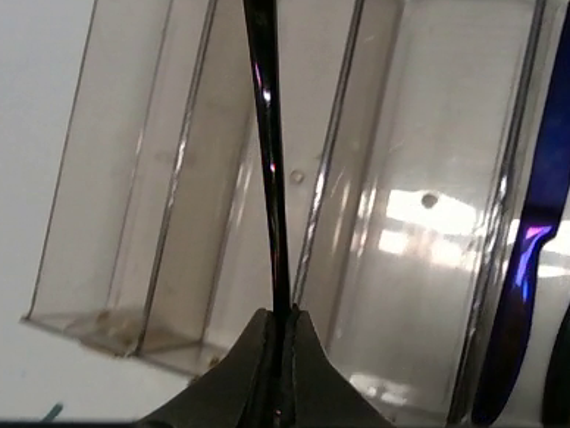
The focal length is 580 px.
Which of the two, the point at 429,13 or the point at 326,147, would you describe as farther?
the point at 429,13

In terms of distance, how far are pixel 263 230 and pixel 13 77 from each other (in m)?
0.243

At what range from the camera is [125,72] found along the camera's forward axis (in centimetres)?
37.8

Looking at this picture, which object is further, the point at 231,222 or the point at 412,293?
the point at 231,222

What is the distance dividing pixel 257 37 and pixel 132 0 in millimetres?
288

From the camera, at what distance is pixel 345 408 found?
8.3cm

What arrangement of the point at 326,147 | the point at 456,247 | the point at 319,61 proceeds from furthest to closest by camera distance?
the point at 319,61 > the point at 456,247 > the point at 326,147

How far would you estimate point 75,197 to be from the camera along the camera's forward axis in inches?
13.78

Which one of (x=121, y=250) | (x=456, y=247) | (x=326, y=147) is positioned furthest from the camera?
(x=121, y=250)

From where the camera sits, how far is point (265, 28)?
4.25 inches

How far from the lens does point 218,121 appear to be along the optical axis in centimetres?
33.0

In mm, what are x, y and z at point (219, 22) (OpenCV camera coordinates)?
(-34, -100, 314)

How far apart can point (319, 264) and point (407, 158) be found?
0.249ft

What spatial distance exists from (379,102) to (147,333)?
177 mm

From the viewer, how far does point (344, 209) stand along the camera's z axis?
1.062ft

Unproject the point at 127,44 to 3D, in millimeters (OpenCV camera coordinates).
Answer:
(-98, -105, 372)

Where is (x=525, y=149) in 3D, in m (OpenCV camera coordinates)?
(0.122, -0.033, 0.289)

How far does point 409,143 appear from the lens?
314 millimetres

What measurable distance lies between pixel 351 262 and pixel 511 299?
0.283 feet

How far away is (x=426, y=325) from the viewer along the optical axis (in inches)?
11.66

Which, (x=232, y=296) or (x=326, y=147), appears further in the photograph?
(x=232, y=296)

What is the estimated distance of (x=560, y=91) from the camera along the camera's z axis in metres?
0.284

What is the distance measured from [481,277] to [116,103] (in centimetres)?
24.5
